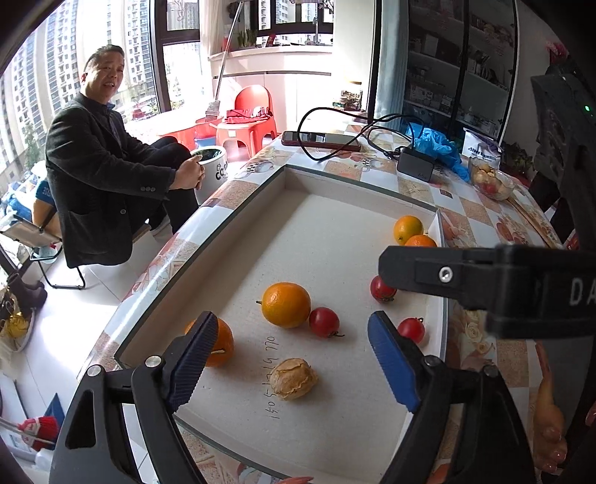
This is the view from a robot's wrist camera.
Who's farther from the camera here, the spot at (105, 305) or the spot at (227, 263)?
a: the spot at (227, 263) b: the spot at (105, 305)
b

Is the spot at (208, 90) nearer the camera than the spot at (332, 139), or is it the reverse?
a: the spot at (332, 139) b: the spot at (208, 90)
a

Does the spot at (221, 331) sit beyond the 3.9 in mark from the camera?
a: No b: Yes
b

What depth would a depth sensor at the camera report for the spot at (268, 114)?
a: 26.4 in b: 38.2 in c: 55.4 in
c

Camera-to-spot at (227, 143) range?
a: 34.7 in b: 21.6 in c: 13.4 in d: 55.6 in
d

